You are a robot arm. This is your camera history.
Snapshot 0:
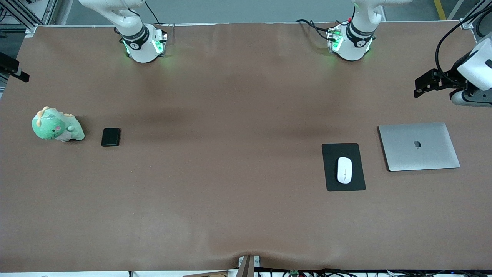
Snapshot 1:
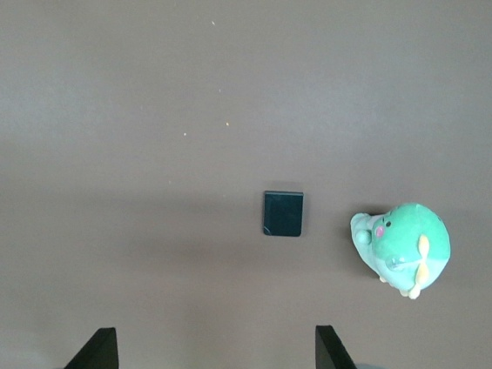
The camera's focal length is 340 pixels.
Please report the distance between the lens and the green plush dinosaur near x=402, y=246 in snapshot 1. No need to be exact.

0.45 m

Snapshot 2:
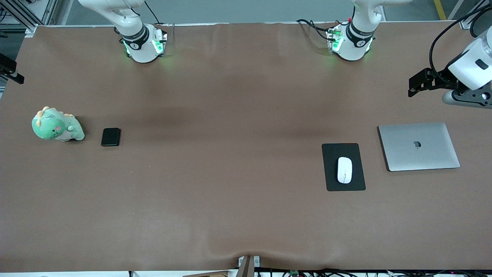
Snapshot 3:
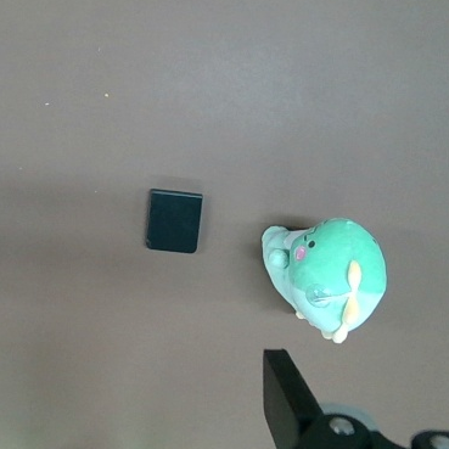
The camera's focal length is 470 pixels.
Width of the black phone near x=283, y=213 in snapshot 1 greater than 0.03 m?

yes

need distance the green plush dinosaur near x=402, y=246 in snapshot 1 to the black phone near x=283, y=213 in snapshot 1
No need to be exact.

0.23 m

